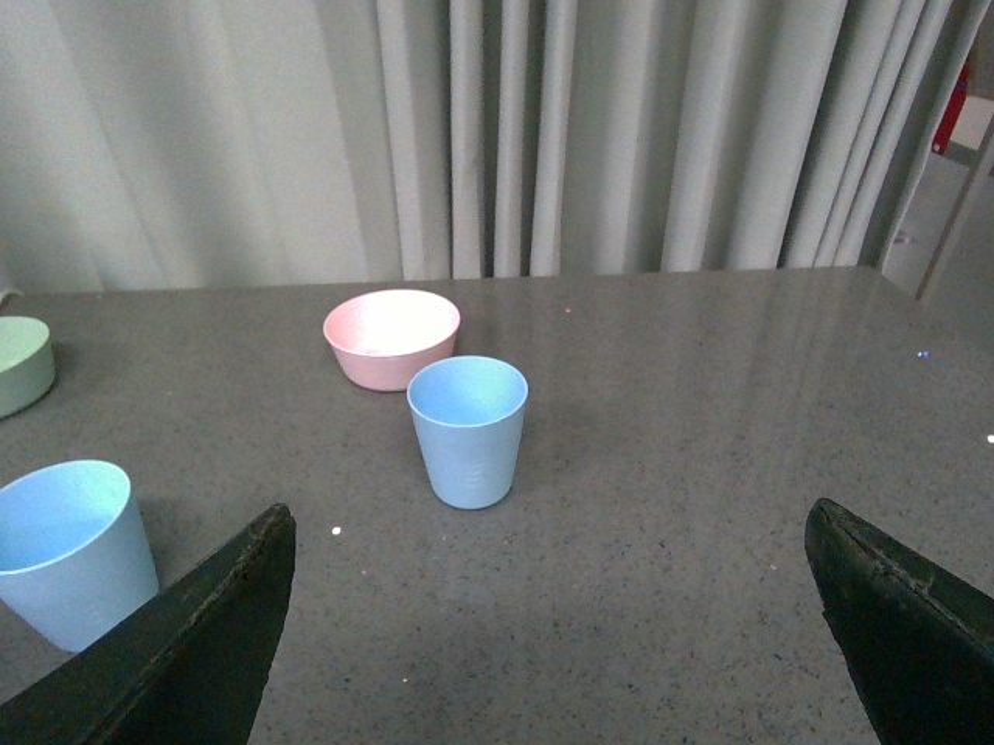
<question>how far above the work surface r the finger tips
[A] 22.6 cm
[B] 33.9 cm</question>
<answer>A</answer>
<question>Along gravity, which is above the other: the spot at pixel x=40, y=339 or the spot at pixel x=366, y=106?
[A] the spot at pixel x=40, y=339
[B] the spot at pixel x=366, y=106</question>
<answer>B</answer>
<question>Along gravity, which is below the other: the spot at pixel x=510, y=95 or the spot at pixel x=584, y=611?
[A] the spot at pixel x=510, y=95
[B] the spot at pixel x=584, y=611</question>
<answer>B</answer>
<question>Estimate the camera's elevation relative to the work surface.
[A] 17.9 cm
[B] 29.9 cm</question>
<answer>B</answer>
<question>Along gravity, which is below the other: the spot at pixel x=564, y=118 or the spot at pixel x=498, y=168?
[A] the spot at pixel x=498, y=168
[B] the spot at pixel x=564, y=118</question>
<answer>A</answer>
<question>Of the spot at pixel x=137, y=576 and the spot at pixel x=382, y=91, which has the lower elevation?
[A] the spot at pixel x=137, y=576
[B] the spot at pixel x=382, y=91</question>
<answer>A</answer>
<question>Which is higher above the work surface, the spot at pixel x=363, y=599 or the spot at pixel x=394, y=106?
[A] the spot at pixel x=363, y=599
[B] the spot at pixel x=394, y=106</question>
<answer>B</answer>
